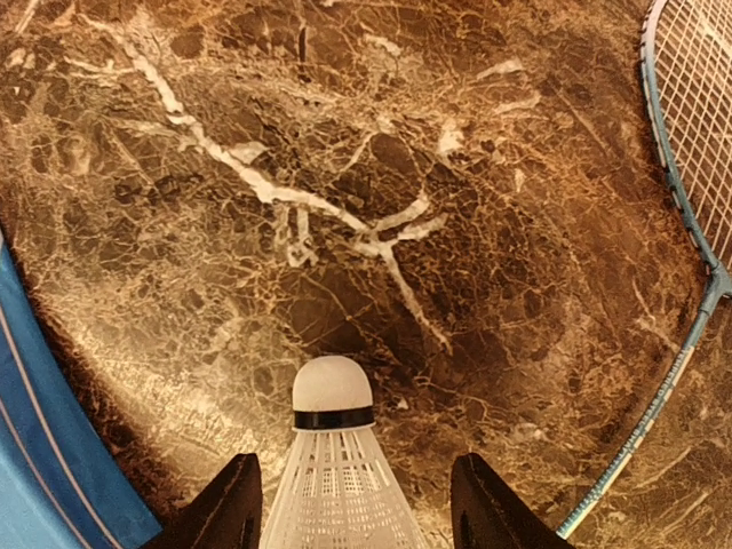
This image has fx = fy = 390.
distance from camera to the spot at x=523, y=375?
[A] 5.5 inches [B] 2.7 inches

A

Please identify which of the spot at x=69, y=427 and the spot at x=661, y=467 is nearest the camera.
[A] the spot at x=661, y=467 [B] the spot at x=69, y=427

B

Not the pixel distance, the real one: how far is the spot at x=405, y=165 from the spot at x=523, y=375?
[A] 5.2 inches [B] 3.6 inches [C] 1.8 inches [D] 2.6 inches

B

